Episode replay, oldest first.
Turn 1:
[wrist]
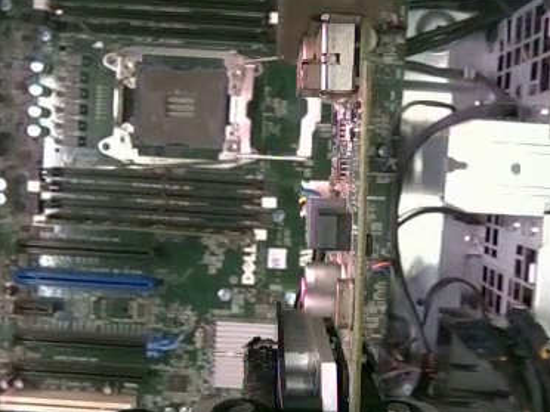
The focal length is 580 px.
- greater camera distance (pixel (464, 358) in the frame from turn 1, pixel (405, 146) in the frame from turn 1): Pixel (405, 146) in the frame from turn 1.
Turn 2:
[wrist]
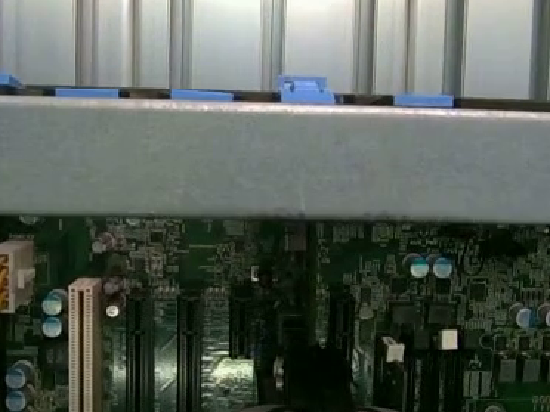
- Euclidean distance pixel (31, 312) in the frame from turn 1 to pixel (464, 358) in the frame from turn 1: 27.0 centimeters.
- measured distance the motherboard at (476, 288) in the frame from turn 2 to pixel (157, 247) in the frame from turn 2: 13.3 centimeters.
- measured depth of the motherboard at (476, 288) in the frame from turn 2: 24.2 centimeters.
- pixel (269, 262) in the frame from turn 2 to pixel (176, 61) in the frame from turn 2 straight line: 9.4 centimeters.
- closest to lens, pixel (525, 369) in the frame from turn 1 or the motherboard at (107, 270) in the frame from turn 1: Pixel (525, 369) in the frame from turn 1.
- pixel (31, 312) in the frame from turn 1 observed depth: 38.2 centimeters.
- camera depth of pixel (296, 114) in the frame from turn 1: 37.7 centimeters.
